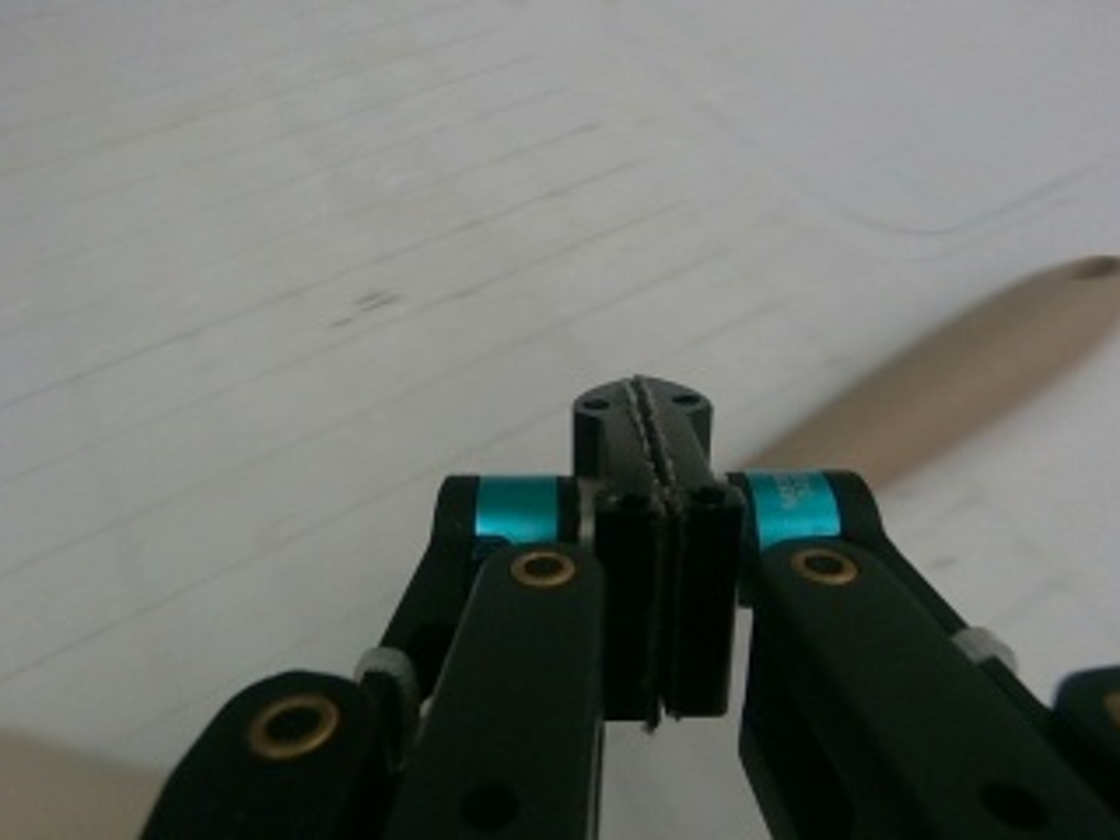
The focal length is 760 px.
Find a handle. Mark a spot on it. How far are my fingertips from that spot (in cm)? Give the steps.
Where the fingertips would meet: at (616, 463), depth ≈ 11.2 cm
Handle: at (974, 369), depth ≈ 16.2 cm
Forward = object depth - fingertip depth = 16.2 - 11.2 = 5.0 cm
Right of the fingertips ≈ 8.0 cm
Down from the fingertips ≈ -1.7 cm
Straight-line distance = √(forward² + right² + down²) = √(5.0² + 8.0² + (-1.7)²) = 9.6 cm
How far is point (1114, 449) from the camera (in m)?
0.152
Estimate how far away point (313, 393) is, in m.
0.156
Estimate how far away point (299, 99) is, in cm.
21.6
